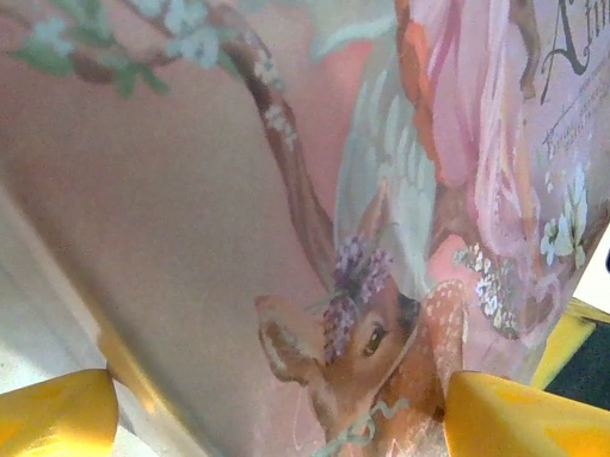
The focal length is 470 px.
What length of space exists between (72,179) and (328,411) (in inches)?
1.88

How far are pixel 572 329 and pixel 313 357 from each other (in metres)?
0.151

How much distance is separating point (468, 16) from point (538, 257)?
0.218ft

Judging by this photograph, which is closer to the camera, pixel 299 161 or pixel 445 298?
pixel 299 161

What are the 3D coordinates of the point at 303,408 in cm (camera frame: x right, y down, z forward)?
(0.0, 2.5, 6.5)

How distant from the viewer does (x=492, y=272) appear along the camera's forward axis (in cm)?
10.5

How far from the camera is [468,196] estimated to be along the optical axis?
0.297 ft

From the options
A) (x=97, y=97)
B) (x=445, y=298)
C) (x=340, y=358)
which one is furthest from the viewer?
(x=445, y=298)

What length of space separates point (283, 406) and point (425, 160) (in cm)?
4.4

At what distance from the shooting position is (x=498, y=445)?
0.246ft

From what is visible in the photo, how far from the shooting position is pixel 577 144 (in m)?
0.129

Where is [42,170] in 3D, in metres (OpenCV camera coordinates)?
(-0.023, -0.005, 0.040)

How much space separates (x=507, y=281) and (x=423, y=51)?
6.2 centimetres

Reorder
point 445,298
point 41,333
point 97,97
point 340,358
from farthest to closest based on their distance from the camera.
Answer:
point 41,333 → point 445,298 → point 340,358 → point 97,97

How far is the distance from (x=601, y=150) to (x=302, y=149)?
0.395ft

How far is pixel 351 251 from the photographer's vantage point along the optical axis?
65 mm

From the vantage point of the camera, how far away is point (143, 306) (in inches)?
1.84

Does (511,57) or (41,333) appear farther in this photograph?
(41,333)

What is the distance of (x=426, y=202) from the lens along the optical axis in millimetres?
79

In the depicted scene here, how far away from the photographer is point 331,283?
0.209ft

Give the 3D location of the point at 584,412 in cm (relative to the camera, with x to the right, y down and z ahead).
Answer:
(4.4, 2.9, 7.7)

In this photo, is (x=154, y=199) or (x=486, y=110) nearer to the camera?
(x=154, y=199)

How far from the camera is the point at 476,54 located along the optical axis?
0.280 feet
